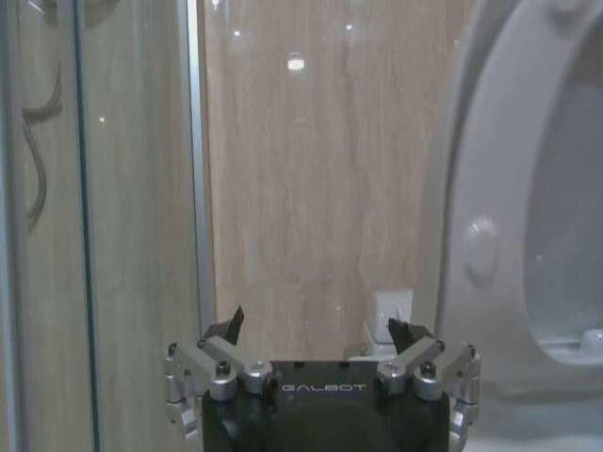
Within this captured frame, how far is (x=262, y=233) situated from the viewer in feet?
2.33

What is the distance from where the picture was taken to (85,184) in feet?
1.22

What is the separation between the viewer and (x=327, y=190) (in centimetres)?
71.5

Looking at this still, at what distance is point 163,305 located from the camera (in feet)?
2.04

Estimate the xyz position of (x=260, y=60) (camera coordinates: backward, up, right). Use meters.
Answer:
(-0.733, 0.306, -0.111)

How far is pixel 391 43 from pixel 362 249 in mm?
380

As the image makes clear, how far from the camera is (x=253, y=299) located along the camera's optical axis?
701 millimetres

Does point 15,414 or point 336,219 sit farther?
point 336,219

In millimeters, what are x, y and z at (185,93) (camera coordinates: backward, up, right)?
(-682, 229, -272)

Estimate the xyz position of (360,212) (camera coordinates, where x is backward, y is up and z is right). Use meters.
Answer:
(-0.714, 0.031, 0.125)

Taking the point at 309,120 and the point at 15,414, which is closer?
the point at 15,414

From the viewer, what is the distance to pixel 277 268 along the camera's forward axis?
0.70 m

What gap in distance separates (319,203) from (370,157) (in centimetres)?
14.6

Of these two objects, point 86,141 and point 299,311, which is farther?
point 299,311

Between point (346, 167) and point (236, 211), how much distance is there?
269 mm

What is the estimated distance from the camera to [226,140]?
72.0 centimetres

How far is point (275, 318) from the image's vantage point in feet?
2.29

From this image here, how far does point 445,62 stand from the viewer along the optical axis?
731 millimetres

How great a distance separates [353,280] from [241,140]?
359 mm

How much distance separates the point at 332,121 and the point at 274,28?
0.729ft

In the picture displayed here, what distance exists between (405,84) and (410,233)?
26.8 cm
